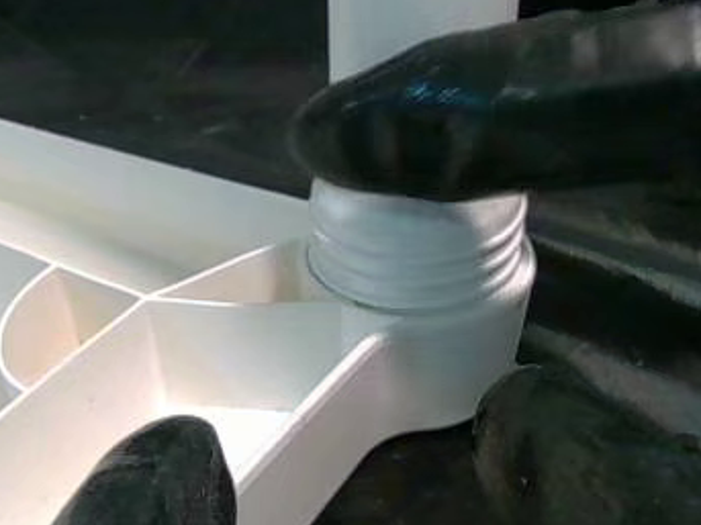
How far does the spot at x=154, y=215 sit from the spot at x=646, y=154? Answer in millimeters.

153 mm

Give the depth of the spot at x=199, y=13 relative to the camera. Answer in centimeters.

38.7 cm

